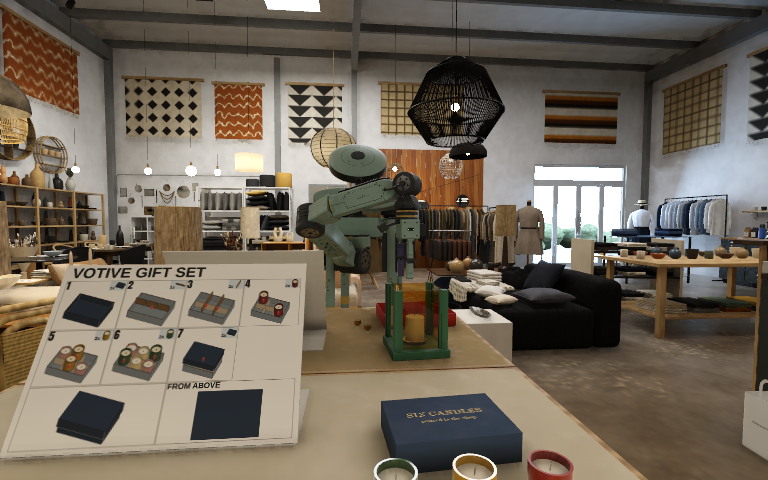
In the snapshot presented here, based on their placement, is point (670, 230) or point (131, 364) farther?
point (670, 230)

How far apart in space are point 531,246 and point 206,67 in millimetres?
8343

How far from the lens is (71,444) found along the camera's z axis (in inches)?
22.00

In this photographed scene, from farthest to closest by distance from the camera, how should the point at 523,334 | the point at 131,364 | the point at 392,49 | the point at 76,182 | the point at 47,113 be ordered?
1. the point at 392,49
2. the point at 76,182
3. the point at 47,113
4. the point at 523,334
5. the point at 131,364

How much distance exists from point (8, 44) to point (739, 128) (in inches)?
531.30

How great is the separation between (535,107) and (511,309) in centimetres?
799.0

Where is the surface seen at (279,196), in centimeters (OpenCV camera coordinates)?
(-227.4, -94.7, 828.1)

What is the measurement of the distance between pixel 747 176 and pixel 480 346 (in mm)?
9732

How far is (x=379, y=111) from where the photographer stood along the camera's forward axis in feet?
30.986

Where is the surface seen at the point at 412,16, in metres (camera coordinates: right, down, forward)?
(0.572, -4.483, 7.633)

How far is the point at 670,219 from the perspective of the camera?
28.720 feet

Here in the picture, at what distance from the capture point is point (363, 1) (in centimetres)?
711.7

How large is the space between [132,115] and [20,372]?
9.302 m

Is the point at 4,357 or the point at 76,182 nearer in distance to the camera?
the point at 4,357

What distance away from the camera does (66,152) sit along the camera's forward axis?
7.353 meters

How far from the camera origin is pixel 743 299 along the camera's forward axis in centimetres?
431.2

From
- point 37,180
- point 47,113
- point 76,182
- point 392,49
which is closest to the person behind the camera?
point 37,180

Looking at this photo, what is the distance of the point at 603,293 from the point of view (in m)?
3.528

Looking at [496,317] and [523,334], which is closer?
[496,317]

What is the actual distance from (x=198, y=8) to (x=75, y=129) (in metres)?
3.530

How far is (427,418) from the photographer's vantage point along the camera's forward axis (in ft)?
1.914

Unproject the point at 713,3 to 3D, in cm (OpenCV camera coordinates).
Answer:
(618.5, -444.0, 714.4)

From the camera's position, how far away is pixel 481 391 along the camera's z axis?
2.542 ft
